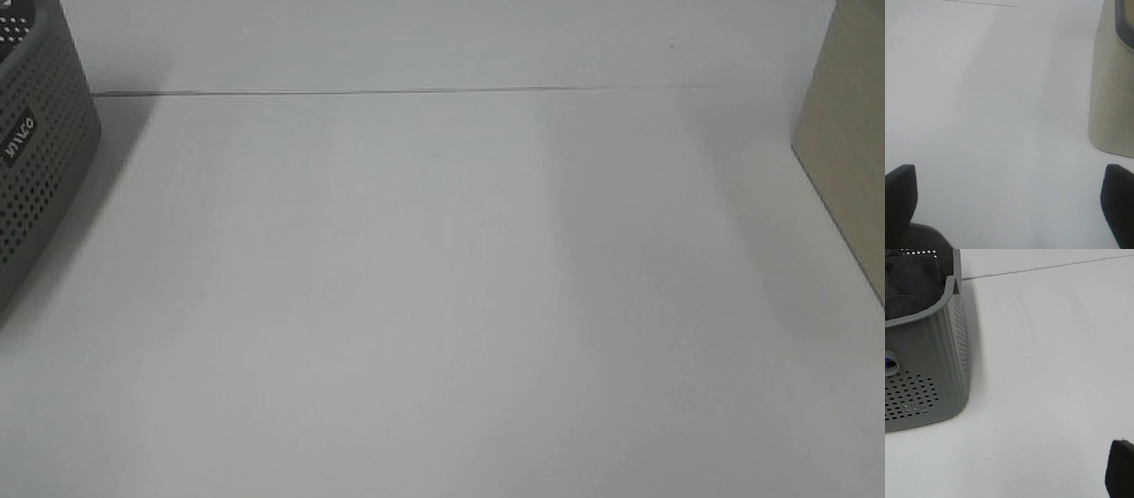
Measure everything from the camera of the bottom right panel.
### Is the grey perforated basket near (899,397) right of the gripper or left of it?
left

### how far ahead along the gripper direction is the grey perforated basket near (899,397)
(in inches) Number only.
9.8

